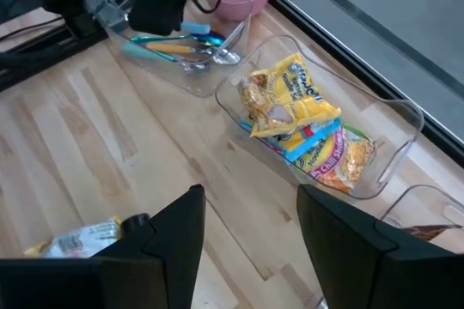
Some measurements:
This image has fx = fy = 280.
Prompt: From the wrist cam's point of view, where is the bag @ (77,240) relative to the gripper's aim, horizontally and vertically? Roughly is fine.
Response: Adjust 0.22 meters to the left and 0.19 meters down.

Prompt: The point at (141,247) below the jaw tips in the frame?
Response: Yes.

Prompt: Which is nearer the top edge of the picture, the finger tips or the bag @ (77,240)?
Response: The finger tips are nearer the top of the picture than the bag @ (77,240).

